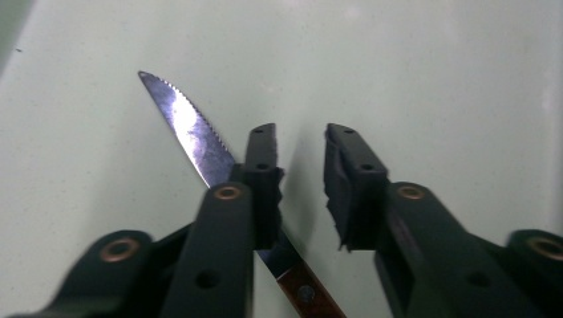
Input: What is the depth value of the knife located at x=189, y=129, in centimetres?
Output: approx. 12.8 cm
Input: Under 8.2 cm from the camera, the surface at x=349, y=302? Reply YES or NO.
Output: NO
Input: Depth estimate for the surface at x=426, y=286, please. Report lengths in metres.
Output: approx. 0.054 m
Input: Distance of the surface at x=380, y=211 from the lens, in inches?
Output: approx. 3.2 in
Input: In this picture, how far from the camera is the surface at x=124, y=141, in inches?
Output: approx. 5.0 in
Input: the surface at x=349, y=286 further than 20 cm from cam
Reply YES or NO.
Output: NO
